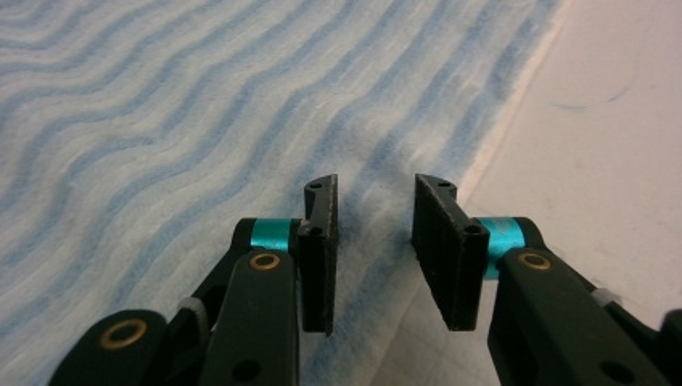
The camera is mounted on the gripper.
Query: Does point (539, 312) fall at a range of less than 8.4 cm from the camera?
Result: Yes.
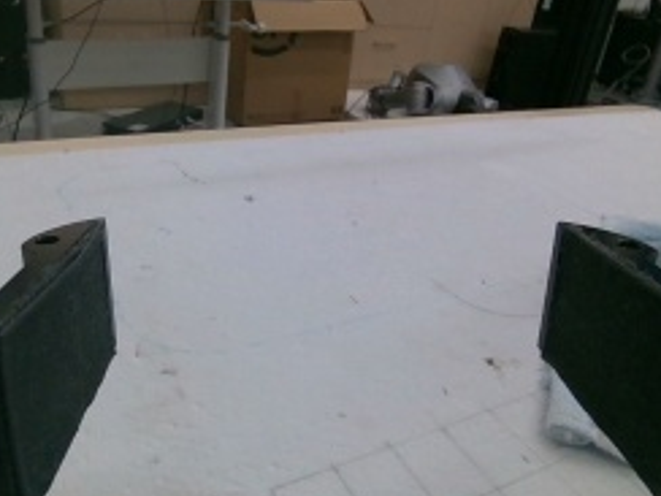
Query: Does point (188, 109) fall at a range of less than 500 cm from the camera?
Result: Yes.
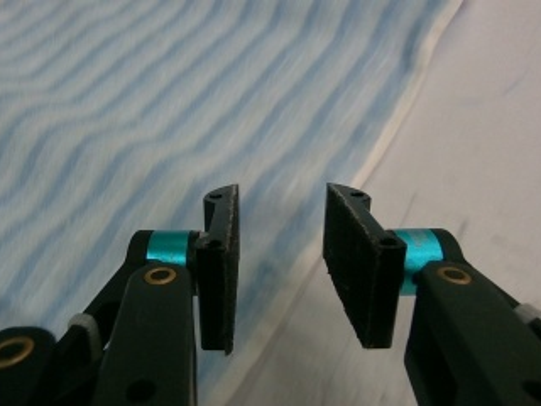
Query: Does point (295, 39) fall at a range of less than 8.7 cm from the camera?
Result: No.
